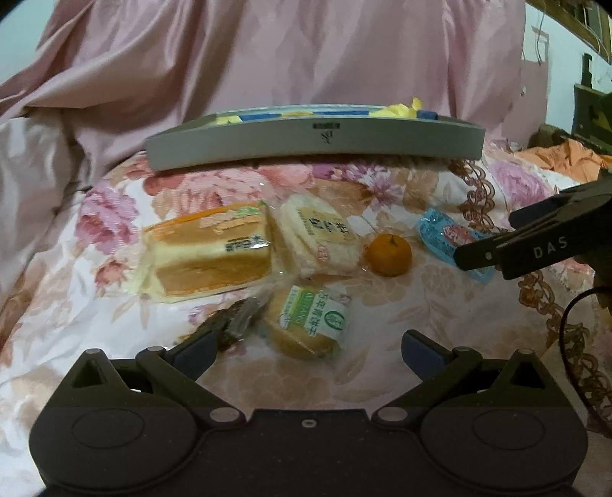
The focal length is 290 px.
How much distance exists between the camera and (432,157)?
273mm

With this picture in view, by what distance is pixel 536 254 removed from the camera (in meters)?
0.12

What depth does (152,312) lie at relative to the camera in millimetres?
201

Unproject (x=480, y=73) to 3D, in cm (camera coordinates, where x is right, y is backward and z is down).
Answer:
(39.7, -46.1, -44.0)

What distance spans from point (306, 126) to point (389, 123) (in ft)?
0.24

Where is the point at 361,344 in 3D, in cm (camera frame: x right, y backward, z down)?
(3.5, -18.2, 5.3)

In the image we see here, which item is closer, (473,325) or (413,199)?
(473,325)

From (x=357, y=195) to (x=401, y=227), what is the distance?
0.179ft

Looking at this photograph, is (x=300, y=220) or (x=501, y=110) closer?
(x=300, y=220)

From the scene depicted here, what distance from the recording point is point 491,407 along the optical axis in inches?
2.11

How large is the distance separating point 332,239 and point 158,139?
0.19 meters

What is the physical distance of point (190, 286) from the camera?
0.20 m

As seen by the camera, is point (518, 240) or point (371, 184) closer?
point (518, 240)

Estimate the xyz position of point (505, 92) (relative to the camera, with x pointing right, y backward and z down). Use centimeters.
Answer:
(49.2, -49.2, -42.9)

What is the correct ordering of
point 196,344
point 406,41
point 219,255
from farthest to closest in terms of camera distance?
point 406,41
point 219,255
point 196,344

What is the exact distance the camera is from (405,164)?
0.27m

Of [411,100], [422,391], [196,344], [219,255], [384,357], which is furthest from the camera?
[411,100]

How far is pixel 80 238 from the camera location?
0.25m

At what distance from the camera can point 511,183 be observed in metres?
0.26

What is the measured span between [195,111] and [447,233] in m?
0.46

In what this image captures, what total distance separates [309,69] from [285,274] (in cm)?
45.6

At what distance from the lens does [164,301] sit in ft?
0.68

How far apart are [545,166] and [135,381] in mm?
724
